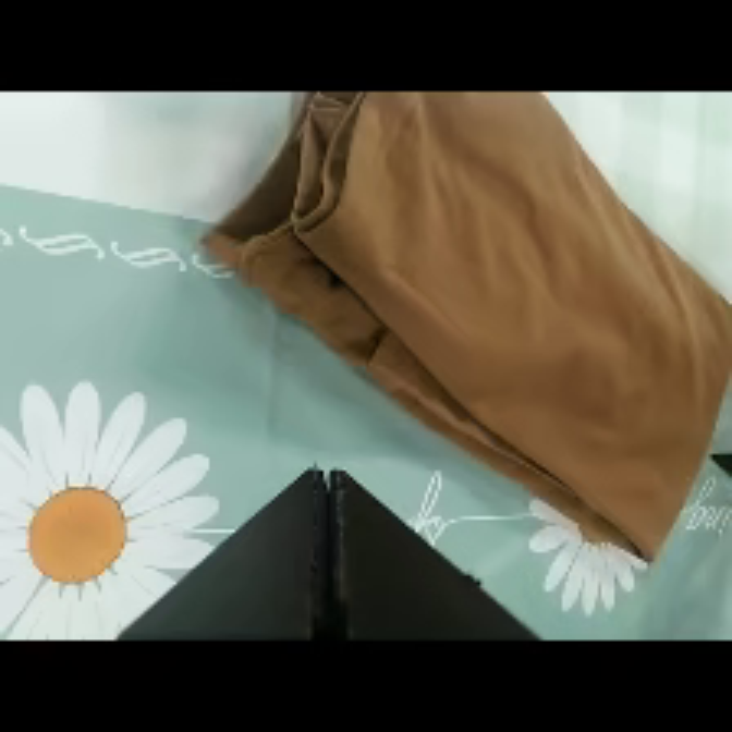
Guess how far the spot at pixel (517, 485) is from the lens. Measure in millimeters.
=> The spot at pixel (517, 485) sits about 440 millimeters away.
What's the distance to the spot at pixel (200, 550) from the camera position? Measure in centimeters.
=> Estimated at 33.7 centimeters.
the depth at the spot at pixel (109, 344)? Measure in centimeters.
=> It's roughly 31.6 centimeters from the lens.
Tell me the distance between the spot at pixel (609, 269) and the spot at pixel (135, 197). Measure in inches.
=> Around 10.3 inches, point to point.
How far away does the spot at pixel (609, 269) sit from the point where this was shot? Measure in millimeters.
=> Roughly 439 millimeters.
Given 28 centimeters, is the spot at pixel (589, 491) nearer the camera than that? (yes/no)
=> No
